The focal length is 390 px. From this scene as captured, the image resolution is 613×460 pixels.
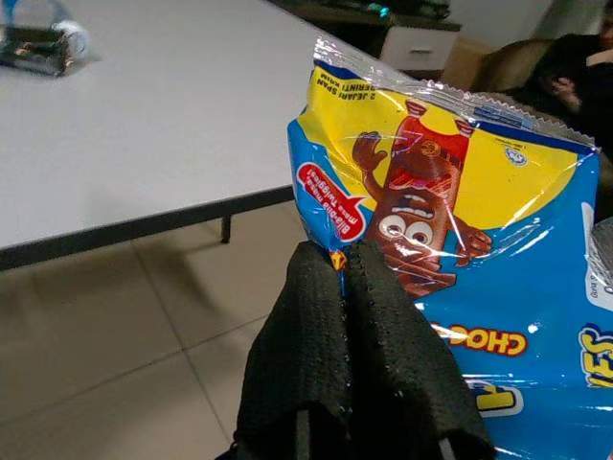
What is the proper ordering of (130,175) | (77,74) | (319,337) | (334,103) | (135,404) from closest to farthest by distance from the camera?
(319,337), (334,103), (130,175), (77,74), (135,404)

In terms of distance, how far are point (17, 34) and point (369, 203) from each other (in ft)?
1.317

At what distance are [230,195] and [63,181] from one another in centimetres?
10.6

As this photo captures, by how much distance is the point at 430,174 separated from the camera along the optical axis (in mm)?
118

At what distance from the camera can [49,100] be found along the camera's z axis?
32.4cm

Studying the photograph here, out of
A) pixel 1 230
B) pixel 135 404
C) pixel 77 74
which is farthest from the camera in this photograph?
pixel 135 404

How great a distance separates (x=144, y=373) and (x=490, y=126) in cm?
94.6

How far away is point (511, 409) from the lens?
9.5 cm

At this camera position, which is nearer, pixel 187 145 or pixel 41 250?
pixel 41 250

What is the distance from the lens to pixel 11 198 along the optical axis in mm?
229

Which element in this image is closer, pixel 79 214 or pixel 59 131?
pixel 79 214

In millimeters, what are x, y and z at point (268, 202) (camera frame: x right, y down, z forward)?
(-28, -17, 289)

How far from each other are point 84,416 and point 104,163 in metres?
0.761

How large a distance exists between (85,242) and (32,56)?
236mm

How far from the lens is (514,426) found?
0.305 ft

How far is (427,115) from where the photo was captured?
12.2 centimetres

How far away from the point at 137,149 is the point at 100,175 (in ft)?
0.139

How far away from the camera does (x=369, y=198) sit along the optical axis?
11.2 cm

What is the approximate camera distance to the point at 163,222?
0.244 metres

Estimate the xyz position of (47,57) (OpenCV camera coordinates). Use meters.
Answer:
(-0.234, -0.151, 0.349)

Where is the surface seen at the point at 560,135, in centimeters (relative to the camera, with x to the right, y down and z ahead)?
(8.4, -3.0, 12.7)

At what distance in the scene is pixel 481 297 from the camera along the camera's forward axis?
0.107 m

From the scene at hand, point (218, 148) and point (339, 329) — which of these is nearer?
point (339, 329)
